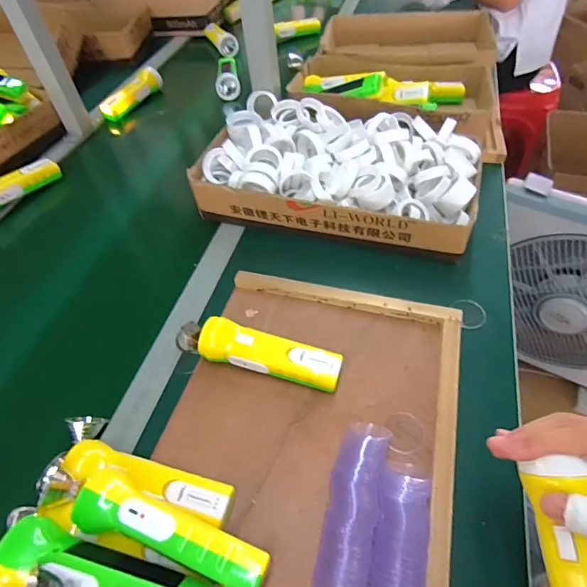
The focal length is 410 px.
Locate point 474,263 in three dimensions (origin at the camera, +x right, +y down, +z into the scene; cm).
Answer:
(25.3, -4.2, 58.1)

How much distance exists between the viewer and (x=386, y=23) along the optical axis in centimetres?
100.0

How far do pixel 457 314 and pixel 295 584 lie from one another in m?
0.336

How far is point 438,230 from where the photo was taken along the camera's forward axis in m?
0.552

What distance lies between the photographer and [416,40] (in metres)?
1.006

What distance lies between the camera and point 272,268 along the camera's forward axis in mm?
620

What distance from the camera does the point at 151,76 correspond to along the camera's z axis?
983mm

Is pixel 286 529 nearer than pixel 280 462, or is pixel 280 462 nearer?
pixel 286 529

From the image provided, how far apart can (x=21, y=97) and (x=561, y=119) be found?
56.47 inches

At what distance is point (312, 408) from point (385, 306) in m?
0.159

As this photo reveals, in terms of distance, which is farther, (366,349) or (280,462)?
(366,349)

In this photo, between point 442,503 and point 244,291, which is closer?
point 442,503

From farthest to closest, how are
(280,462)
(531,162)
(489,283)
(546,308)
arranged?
(531,162)
(546,308)
(489,283)
(280,462)

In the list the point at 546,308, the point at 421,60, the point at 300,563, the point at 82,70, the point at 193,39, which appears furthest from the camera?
the point at 193,39

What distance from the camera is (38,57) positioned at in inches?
30.31

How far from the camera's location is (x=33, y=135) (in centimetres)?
84.3

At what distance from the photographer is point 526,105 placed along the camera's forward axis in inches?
53.31

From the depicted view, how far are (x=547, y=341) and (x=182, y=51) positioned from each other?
120.3 cm

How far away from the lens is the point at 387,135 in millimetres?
610

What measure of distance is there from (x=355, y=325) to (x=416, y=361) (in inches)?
3.35

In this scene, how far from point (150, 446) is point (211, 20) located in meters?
1.205

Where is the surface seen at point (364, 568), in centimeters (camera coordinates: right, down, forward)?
(5.9, 23.2, 34.9)

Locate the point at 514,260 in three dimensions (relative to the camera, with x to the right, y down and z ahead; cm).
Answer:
(40.6, -6.1, 76.3)
